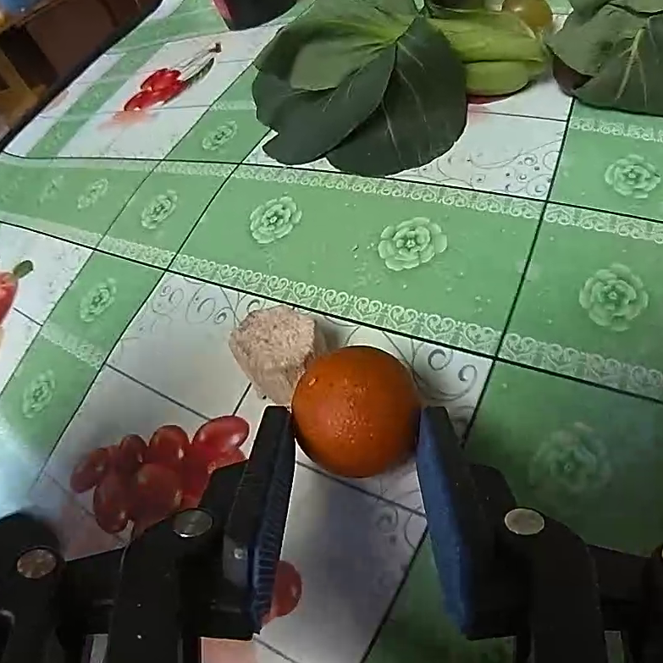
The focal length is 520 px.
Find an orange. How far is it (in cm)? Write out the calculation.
Position in the image: (357, 406)
Edge pixels: (344, 347), (369, 475)
Size in pixels = √((369 - 344)² + (475 - 347)²) = 130 px
Real size ≈ 3.0 cm
Depth = focal length · real size / size in pixels = 520 · 3.0 / 130 = 12.0 cm
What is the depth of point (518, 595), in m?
0.066
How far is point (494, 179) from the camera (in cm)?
18.0
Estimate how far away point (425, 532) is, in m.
0.118
